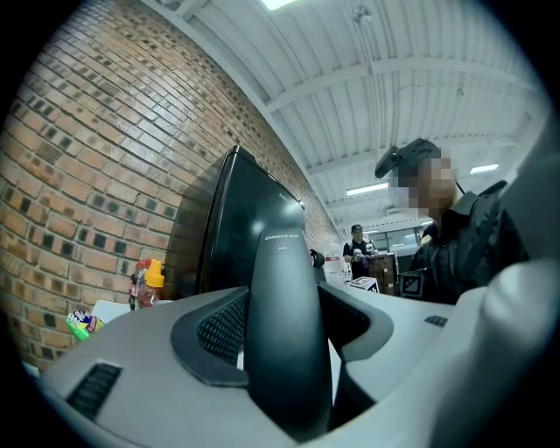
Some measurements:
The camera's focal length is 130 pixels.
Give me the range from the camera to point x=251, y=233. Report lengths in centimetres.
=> Roughly 29.8 centimetres
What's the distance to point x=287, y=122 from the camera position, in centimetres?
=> Roughly 162.8 centimetres
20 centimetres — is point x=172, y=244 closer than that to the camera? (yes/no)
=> No
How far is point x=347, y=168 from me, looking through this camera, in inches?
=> Roughly 97.9 inches
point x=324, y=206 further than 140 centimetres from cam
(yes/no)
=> Yes
